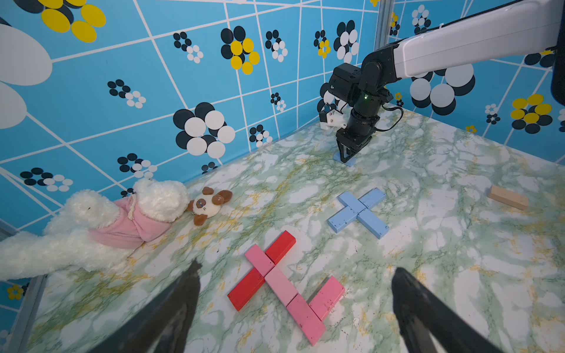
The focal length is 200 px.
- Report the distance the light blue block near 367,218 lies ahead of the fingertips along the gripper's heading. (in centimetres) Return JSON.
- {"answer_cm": 26.9}
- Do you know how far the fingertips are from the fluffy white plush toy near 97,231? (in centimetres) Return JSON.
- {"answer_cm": 43.5}
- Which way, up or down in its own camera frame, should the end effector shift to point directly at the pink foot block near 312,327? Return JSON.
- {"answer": "down"}
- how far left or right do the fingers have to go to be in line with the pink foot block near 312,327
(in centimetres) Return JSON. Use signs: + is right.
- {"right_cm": 3.2}
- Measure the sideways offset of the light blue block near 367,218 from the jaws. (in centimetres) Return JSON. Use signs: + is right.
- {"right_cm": 16.4}
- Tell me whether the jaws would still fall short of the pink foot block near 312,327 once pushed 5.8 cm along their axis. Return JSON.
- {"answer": true}
